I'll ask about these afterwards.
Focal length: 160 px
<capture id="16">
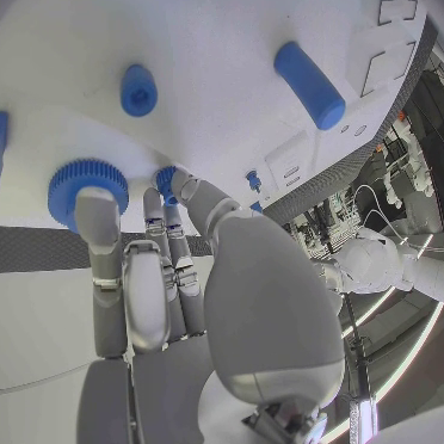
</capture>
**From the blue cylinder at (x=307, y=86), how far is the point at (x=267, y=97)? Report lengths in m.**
0.039 metres

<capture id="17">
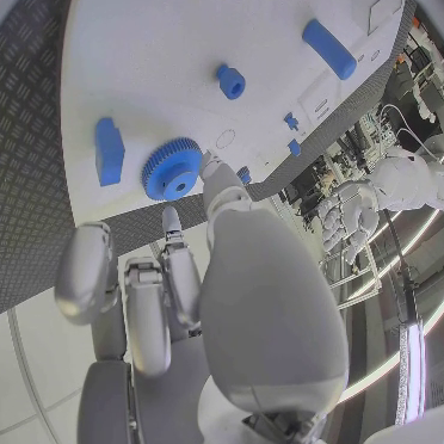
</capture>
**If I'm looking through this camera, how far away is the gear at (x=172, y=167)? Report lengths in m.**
0.134 metres

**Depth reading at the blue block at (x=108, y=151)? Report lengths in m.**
0.066 metres

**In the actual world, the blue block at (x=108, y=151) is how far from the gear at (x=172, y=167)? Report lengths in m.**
0.069 metres

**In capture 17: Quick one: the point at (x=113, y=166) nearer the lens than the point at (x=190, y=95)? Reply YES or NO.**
YES

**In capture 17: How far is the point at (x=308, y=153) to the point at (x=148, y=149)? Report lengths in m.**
0.512 metres

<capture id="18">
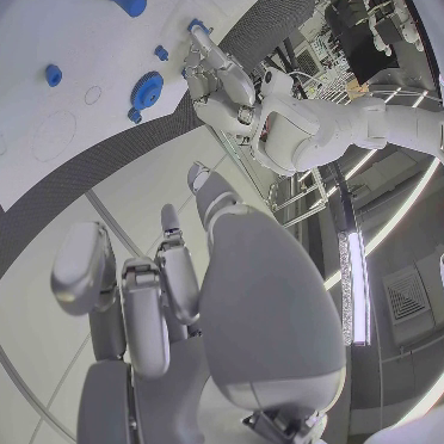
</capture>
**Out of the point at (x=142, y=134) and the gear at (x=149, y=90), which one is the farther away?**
the point at (x=142, y=134)

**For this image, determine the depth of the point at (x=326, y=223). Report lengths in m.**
2.551 metres

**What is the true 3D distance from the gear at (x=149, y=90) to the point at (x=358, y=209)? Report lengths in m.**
3.576 metres

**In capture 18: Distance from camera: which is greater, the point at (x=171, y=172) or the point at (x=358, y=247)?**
the point at (x=171, y=172)

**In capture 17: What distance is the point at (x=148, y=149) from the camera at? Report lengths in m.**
0.116 metres

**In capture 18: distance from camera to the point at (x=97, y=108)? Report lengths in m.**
0.176 metres

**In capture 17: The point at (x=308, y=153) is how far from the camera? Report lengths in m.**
0.474 metres

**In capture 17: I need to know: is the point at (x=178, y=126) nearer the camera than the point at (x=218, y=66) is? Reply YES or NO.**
NO

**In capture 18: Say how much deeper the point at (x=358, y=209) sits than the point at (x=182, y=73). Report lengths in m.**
2.228 metres

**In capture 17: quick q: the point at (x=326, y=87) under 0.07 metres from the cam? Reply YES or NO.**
NO

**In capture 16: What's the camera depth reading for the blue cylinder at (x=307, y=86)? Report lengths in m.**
0.061 metres

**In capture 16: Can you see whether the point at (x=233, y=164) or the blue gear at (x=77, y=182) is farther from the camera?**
the point at (x=233, y=164)

